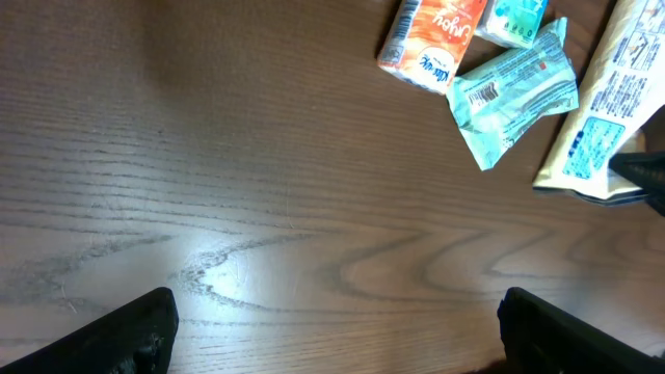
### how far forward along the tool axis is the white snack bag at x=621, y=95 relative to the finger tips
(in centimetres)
25.4 centimetres.

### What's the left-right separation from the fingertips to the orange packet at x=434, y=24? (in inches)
Right by 2.6 inches.

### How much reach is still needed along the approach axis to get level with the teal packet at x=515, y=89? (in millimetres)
201 millimetres.

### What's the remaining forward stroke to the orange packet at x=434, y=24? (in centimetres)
17.3 centimetres.

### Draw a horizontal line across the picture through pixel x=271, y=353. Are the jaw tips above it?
Yes.

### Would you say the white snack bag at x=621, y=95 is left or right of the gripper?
Right.

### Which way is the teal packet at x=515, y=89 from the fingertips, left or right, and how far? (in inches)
Right by 5.6 inches.

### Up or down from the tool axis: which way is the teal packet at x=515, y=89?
Up.

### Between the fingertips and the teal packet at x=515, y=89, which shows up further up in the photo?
The teal packet at x=515, y=89.

